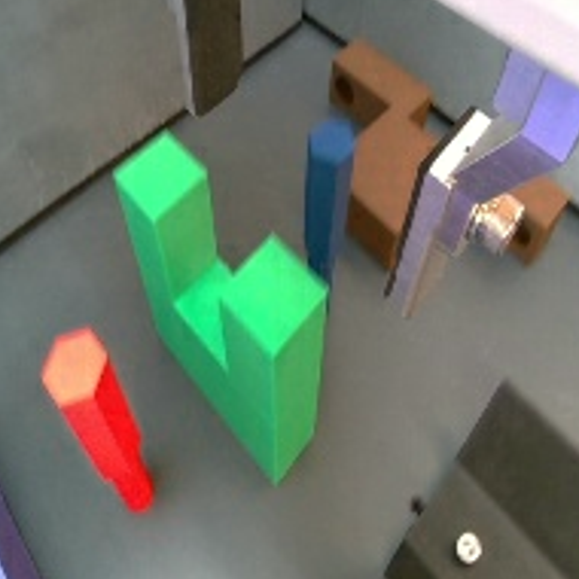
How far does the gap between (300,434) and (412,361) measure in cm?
8.3

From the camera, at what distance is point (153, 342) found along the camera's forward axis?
285 millimetres

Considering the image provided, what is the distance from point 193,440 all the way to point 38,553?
85mm

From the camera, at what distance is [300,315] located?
0.579ft

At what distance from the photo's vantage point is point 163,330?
10.73 inches

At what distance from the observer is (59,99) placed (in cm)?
32.3

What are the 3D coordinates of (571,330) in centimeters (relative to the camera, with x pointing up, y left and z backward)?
(-1.9, -17.1, -29.5)

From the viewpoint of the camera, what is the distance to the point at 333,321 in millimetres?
294

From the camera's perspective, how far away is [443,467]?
25.5 cm

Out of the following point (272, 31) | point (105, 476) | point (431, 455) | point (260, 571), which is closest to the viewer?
point (105, 476)

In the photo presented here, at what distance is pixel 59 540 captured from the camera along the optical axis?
233 millimetres

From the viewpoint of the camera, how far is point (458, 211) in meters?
0.112

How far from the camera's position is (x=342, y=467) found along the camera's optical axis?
0.254 meters

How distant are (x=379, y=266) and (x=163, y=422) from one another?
15.3 centimetres

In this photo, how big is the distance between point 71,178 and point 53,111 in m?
0.036

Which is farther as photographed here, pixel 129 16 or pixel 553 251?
pixel 129 16

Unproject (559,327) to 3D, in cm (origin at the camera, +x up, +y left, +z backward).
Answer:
(-1.7, -16.4, -29.6)

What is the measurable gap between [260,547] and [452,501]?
3.80 inches

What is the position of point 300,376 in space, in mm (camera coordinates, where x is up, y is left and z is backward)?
(-27, -4, -200)

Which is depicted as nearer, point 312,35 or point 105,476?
point 105,476

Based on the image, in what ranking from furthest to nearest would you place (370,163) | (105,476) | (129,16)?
(129,16)
(370,163)
(105,476)

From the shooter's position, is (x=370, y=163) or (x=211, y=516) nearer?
(x=211, y=516)

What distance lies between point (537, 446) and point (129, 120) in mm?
307
